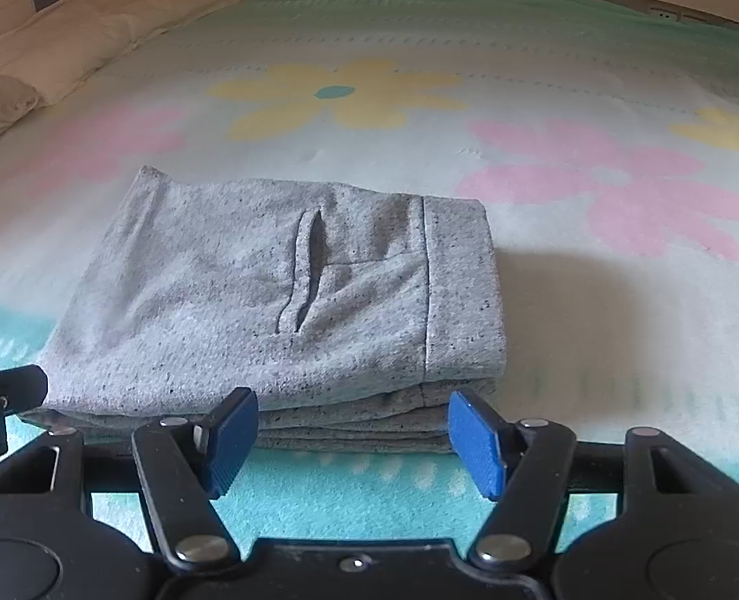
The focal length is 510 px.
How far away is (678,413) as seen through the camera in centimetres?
27.1

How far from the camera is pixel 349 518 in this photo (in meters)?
0.242

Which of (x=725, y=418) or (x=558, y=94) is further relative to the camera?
(x=558, y=94)

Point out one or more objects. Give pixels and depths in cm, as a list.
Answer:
- slit pocket (309, 270): 27.5 cm
- flowered blanket (590, 312): 33.7 cm

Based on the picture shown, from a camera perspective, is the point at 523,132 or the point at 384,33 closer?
the point at 523,132

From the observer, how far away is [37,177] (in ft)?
1.749

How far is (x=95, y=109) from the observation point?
66.8 centimetres

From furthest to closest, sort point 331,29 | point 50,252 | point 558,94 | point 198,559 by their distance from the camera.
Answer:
point 331,29, point 558,94, point 50,252, point 198,559

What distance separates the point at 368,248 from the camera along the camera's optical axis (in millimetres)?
282

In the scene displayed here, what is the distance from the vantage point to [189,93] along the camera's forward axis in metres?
0.666

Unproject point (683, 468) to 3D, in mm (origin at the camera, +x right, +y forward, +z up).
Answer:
(57, 76, -30)

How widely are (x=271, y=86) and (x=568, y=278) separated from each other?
498 millimetres

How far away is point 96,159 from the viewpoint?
0.547 m

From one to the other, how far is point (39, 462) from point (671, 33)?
1.194m

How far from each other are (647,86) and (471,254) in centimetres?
57.9

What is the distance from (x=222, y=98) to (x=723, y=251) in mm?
623

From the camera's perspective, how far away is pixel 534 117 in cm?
55.3

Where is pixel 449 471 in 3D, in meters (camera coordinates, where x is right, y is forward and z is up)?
(0.042, 0.255, -0.090)
